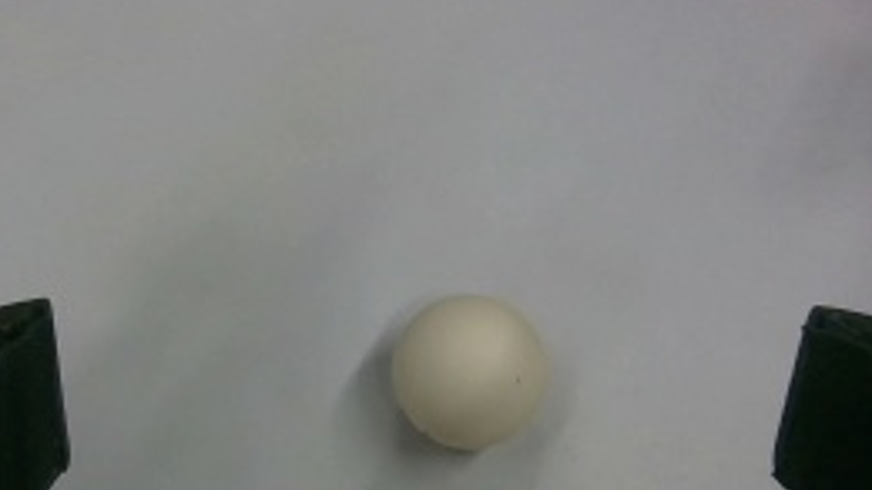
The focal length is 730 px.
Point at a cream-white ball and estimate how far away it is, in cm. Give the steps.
Pixel: (467, 357)
Edge pixels: (394, 372), (548, 372)
Span in the image = 548 - 394 = 154 px
True span ≈ 3.9 cm
Depth = focal length * true span / span in the image = 730 * 3.9 / 154 = 18.5 cm
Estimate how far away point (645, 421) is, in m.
0.20
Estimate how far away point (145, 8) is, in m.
0.28
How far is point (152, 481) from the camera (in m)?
0.20
